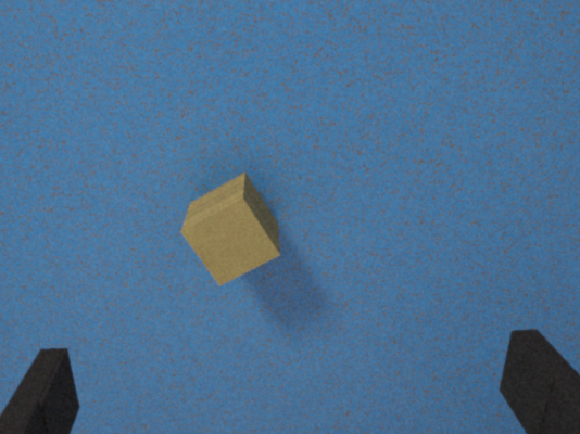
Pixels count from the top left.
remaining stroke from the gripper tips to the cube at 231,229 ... 9.6 centimeters
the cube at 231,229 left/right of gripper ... Left
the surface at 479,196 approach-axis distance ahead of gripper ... 12.3 centimeters
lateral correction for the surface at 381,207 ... Right
